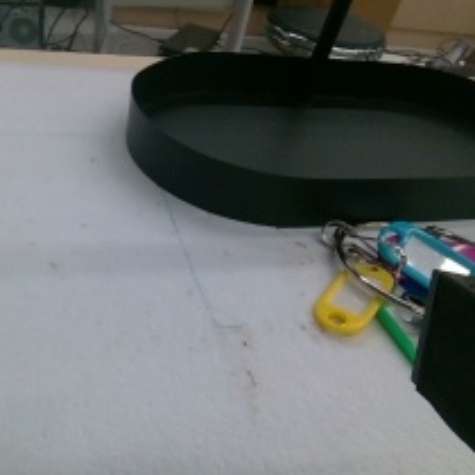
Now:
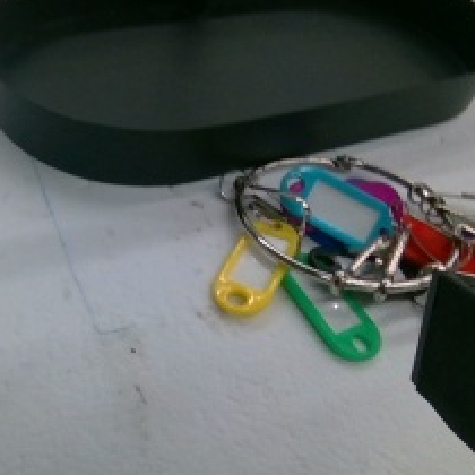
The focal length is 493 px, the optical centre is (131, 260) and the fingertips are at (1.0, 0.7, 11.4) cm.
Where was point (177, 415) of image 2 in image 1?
[283, 399]
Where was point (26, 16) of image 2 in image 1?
[165, 83]
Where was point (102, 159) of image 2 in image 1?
[224, 194]
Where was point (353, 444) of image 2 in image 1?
[444, 454]
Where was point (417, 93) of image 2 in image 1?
out of view
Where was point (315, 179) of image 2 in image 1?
[410, 235]
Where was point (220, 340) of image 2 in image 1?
[321, 349]
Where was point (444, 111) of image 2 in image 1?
out of view
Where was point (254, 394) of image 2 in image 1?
[351, 397]
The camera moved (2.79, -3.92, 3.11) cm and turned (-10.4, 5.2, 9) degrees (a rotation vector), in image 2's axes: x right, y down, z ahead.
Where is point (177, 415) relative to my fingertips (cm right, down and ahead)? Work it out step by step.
In image 1: (283, 399)
Lens distortion: small
With the camera's turn undone = (283, 399) rotated by (10.4, -5.2, -9) degrees = (243, 284)
Disparity in y = 284 - 415 = -131 px
Pixels from centre = 284 - 260 = 24 px
Depth = (focal length * move down - pixels from centre * move ahead) / disparity = (493 * (-3.92) - 24 * 3.11) / (-131) = (-1932.56 - 74.64) / (-131) = -2007.2 / (-131) = 15.3 cm
Right of the camera = (x - centre x) * depth / focal length = (177 - 131) * 15.3 / 493 = 1.4 cm
Down from the camera = (y - centre y) * depth / focal length = (415 - 260) * 15.3 / 493 = 4.8 cm
Offset = (right, down, depth) - fingertips = (1.4, 4.8, 15.3) - (1.0, 0.7, 11.4) = (0.4, 4.1, 3.9) cm
Is that point where the fingertips would close? no
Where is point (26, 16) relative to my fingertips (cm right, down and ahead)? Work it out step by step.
In image 1: (165, 83)
Lens distortion: small
With the camera's turn undone = (165, 83) rotated by (10.4, -5.2, -9) degrees = (83, -26)
Disparity in x = 83 - 26 = 57 px
Pixels from centre = 83 - 131 = -48 px
Depth = (focal length * move right - pixels from centre * move ahead) / disparity = (493 * 2.79 - (-48) * 3.11) / 57 = (1375.47 - (-149.28)) / 57 = 1524.75 / 57 = 26.8 cm
Right of the camera = (x - centre x) * depth / focal length = (26 - 131) * 26.8 / 493 = -5.7 cm
Down from the camera = (y - centre y) * depth / focal length = (16 - 260) * 26.8 / 493 = -13.3 cm
Offset = (right, down, depth) - fingertips = (-5.7, -13.3, 26.8) - (1.0, 0.7, 11.4) = (-6.7, -14.0, 15.4) cm
Is that point where the fingertips would close? no
